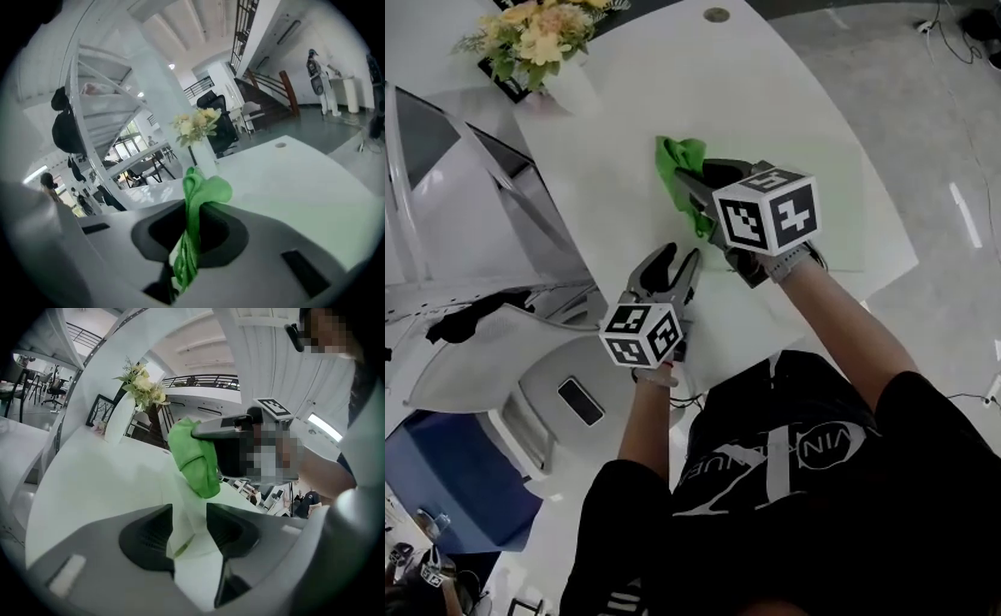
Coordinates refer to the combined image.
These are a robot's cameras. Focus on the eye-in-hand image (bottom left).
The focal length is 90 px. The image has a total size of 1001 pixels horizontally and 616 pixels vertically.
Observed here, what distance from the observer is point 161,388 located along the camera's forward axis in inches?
12.07

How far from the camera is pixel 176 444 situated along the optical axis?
0.176 m

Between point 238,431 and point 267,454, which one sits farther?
point 238,431

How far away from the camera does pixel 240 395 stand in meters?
2.127

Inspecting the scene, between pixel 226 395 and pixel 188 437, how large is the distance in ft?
10.305

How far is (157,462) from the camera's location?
372 millimetres

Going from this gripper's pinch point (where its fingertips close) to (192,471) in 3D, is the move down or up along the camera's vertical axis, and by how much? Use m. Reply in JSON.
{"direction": "up", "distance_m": 0.033}

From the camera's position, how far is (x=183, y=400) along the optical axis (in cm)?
417.3

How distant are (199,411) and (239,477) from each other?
4.550 meters

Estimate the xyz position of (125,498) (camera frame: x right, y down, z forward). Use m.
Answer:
(-0.110, 0.066, 0.130)

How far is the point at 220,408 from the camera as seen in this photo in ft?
11.027

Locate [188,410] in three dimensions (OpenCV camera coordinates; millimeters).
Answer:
(-36, -2537, 4262)

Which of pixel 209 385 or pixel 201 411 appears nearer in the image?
pixel 209 385

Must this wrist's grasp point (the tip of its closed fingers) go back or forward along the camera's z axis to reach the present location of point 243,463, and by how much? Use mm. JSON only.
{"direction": "forward", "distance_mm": 21}

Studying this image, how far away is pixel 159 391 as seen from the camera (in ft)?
1.016

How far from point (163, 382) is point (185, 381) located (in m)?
1.857

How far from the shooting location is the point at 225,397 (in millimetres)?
2354

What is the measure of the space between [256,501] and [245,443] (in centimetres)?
418.5

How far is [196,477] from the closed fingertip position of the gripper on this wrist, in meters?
0.056

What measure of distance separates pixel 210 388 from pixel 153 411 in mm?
2567

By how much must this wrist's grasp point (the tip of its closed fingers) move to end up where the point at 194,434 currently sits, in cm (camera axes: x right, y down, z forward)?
(0.0, -10.0, 5.0)

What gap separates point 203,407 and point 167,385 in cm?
277.9

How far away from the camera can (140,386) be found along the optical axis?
0.233 metres

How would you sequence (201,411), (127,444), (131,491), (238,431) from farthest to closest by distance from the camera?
(201,411) → (127,444) → (131,491) → (238,431)

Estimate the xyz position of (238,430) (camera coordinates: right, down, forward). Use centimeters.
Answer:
(7.3, -4.5, 12.5)

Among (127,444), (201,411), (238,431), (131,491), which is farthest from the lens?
(201,411)
